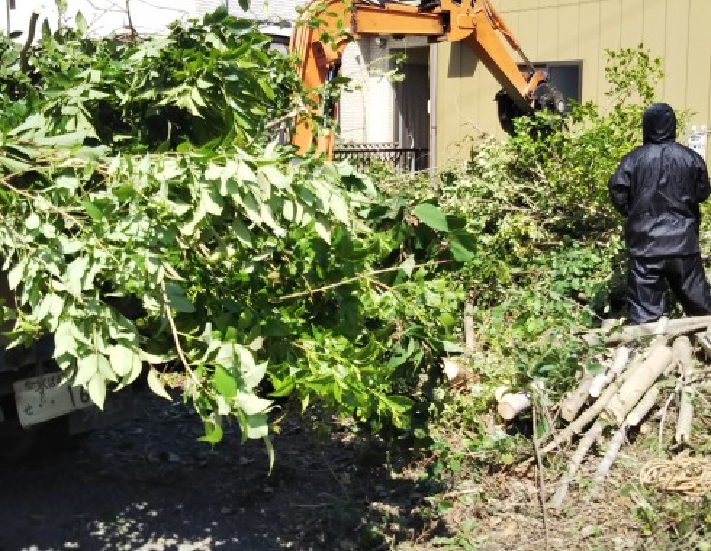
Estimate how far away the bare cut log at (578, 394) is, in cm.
596.5
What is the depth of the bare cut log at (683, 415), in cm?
577.1
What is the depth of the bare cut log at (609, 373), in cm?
614.8
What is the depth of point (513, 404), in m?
6.07
